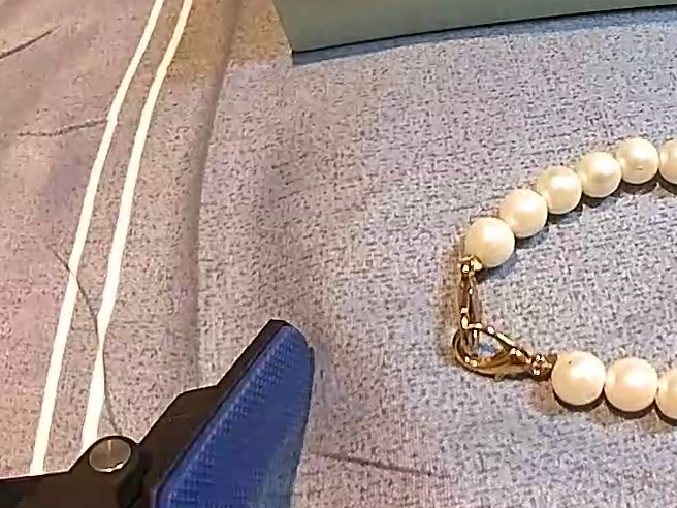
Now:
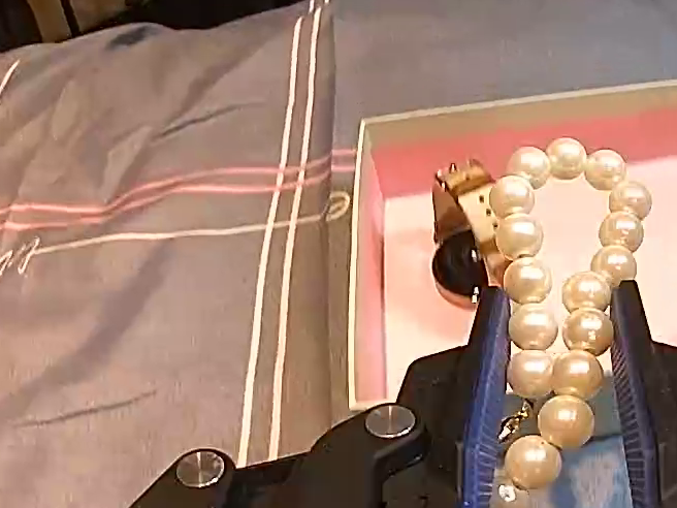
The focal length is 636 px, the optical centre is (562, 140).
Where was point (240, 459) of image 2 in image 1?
[128, 73]
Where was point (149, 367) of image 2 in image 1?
[58, 7]
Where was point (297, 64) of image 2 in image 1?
out of view
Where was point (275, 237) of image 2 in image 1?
out of view
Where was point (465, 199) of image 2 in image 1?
out of view
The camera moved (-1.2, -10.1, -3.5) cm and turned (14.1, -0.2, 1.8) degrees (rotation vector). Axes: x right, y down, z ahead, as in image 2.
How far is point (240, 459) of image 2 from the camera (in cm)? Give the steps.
Match in image 1: (128, 73)
Lens distortion: too large to triangulate
Depth ≈ 20.3 cm
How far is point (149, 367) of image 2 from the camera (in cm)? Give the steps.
Match in image 1: (58, 7)
Lens distortion: too large to triangulate
Depth ≈ 22.9 cm
